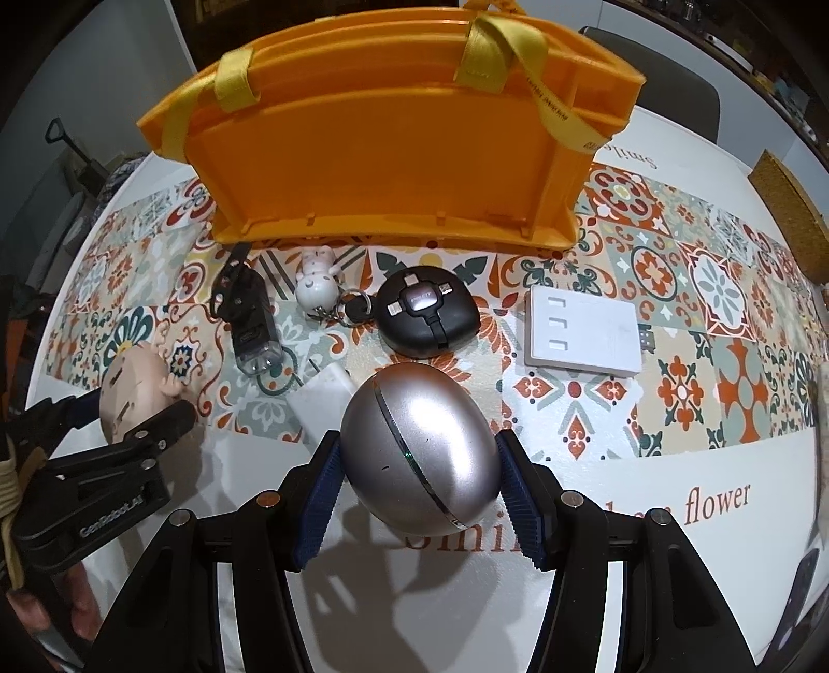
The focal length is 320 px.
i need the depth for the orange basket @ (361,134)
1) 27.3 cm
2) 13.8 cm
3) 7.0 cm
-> 2
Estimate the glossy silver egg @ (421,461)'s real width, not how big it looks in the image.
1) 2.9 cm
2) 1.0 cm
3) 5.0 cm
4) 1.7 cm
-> 3
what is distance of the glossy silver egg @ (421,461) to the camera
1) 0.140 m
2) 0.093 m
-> 2
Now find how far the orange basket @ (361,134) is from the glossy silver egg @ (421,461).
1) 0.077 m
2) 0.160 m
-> 2
